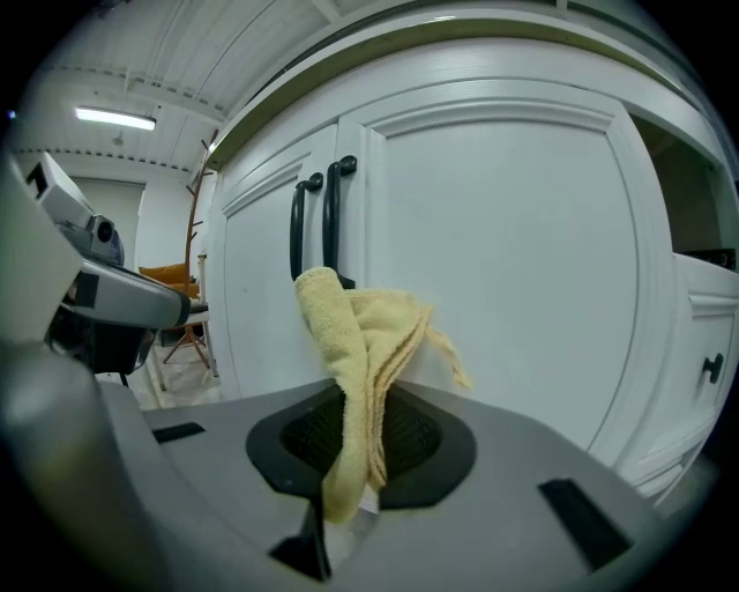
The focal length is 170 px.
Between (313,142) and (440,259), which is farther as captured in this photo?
(313,142)

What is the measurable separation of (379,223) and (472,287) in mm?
79

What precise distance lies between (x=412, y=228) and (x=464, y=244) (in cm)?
3.6

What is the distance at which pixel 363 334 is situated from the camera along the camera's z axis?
0.313 ft

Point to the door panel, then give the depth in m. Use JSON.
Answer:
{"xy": [521, 267], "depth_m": 0.086}

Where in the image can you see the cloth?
(360, 328)

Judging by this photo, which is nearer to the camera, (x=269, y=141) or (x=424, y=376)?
(x=424, y=376)

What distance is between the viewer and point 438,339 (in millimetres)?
114

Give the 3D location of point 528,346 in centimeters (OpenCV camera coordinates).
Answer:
(10.0, 3.4, 8.5)

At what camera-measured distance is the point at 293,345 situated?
17.3 cm

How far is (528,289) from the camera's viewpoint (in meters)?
0.085

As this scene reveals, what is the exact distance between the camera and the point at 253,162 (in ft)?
0.663

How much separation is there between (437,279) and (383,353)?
0.058 m

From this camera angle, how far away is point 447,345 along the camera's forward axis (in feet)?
0.365

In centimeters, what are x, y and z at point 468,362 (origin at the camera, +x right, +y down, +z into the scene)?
(6.5, 4.7, 10.3)

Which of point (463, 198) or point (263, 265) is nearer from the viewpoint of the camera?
point (463, 198)

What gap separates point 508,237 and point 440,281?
0.171ft

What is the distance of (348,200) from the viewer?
0.131 metres

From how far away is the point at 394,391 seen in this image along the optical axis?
0.273ft
